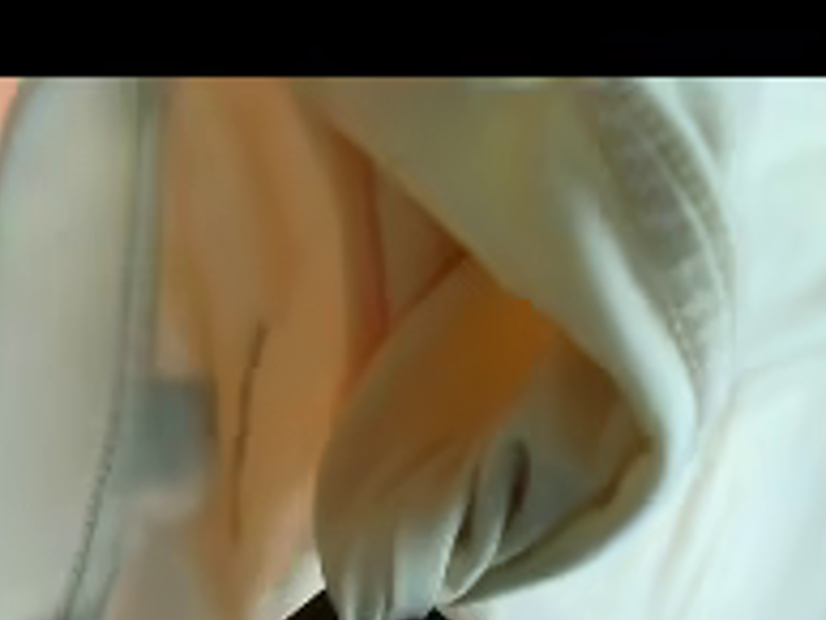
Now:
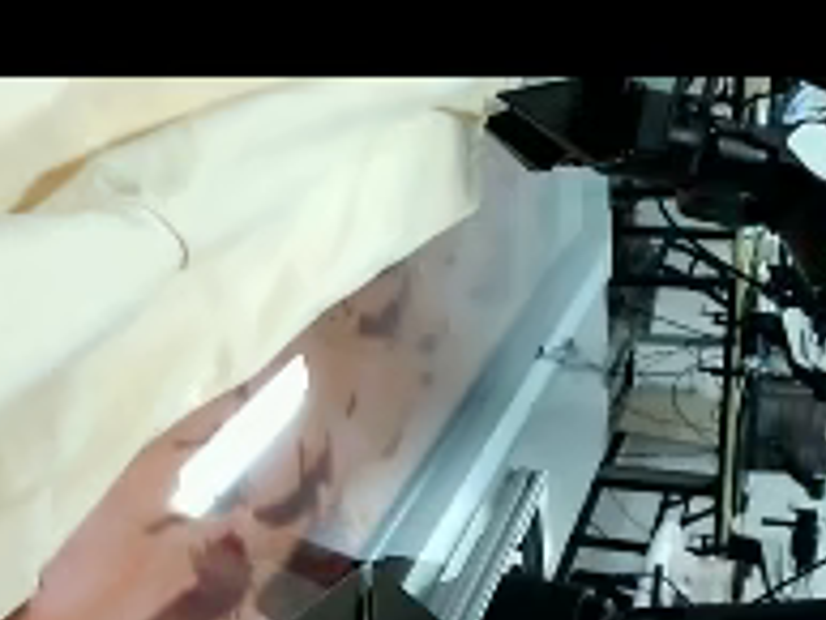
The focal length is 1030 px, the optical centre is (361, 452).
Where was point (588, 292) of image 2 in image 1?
out of view
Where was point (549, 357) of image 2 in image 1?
out of view
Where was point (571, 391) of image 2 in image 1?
out of view
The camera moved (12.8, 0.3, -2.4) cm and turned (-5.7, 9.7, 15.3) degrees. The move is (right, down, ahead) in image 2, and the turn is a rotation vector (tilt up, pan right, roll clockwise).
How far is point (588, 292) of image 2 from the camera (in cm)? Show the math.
Same point in image 1: out of view, so can't triangulate
Estimated depth ≈ 112.5 cm
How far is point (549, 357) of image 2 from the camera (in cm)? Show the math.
Same point in image 1: out of view, so can't triangulate
Estimated depth ≈ 99.9 cm
